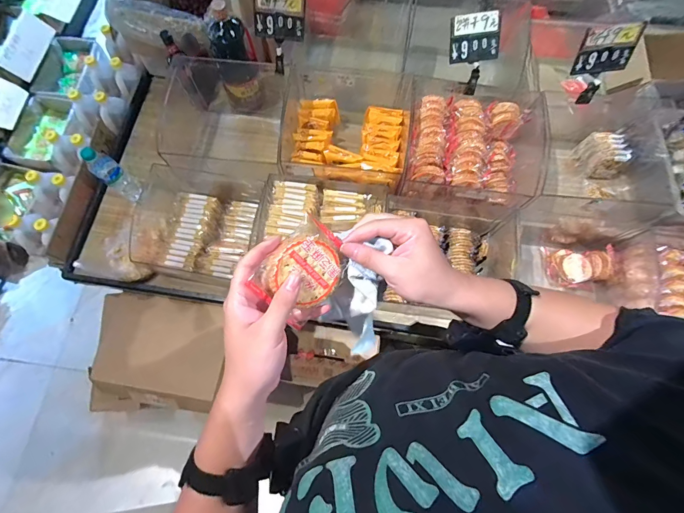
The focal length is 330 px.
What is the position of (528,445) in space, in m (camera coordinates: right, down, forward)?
(0.130, 0.132, 0.244)

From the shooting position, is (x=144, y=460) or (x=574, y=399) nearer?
(x=574, y=399)

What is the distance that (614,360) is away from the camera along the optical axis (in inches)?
11.87

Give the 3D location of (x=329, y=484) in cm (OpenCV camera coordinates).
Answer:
(-1.0, 17.7, 26.5)

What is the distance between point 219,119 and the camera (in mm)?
980

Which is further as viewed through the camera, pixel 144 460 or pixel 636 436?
pixel 144 460

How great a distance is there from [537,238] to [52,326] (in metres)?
2.061

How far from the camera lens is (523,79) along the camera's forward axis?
0.841 metres

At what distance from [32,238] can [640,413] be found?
1.351 meters

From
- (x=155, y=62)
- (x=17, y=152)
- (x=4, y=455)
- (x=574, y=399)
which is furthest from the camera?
(x=17, y=152)

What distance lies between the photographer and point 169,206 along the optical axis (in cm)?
99.1

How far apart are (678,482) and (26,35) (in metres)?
2.728

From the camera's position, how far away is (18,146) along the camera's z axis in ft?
5.517

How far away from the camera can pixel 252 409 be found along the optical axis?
333 mm

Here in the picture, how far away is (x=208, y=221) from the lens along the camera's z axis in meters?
0.927

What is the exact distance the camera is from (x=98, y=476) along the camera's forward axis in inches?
56.28

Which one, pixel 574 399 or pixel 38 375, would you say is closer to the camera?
pixel 574 399

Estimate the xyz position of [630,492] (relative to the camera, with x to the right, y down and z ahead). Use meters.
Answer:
(0.158, 0.129, 0.195)

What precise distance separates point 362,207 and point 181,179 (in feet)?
1.721

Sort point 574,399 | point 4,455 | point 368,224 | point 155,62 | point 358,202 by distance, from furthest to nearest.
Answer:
point 4,455 → point 155,62 → point 358,202 → point 368,224 → point 574,399

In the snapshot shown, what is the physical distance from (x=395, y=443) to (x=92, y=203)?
110.0 centimetres

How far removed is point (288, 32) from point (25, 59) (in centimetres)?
191.6

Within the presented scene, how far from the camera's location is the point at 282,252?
330mm
